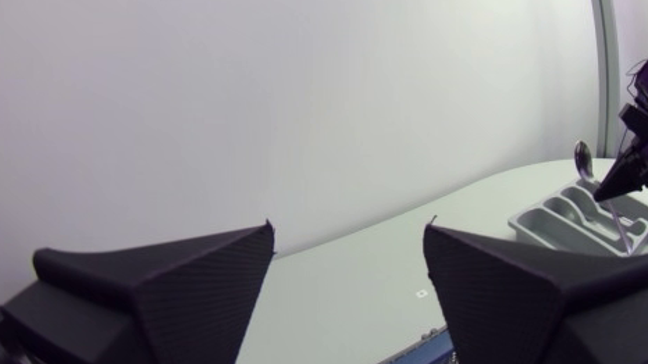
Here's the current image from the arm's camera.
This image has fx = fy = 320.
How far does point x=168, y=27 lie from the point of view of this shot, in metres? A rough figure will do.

0.51 metres or so.

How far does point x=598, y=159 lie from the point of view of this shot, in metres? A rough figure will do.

0.69 metres or so.

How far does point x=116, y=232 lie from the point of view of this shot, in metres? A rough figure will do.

0.60 metres or so.

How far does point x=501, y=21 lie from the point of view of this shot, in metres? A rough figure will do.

0.70 metres or so.

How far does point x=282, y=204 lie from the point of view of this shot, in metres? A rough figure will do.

0.69 metres or so.

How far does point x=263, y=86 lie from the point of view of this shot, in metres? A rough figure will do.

0.60 metres or so.

